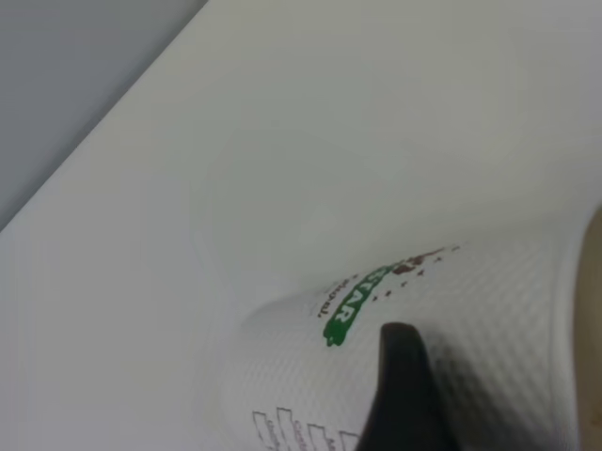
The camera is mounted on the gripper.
The range from the camera to point (126, 186) is thirty-five centimetres.
The camera depth at point (40, 390) is thirty-six centimetres.
With point (213, 368) set to zero depth, point (154, 241) sits at five centimetres.
A straight line from point (90, 258) to point (154, 241) would be six centimetres long.
When point (373, 89) and point (97, 216) are compared by camera distance, the farther is point (97, 216).
